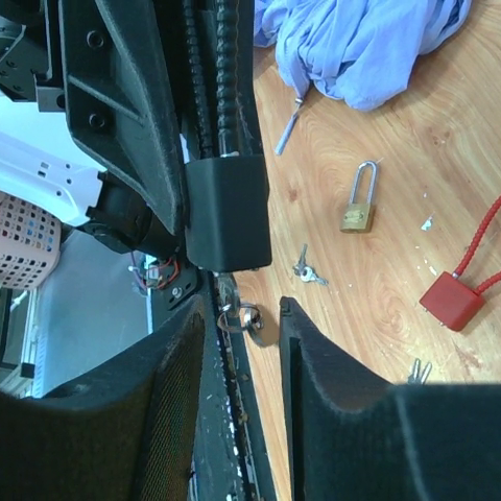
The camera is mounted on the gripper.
**What's the depth of the brass padlock in this frame?**
42.0 cm.

**What distance along the pointing axis separates the jaws from the small key located at (310, 277)?**
18.6 cm.

**For the next grasp on the small key located at (310, 277), shift left or shift right?**
Right.

**Estimate how far the brass padlock sits to the left or right of the gripper tips.**
9.6 cm to the right.

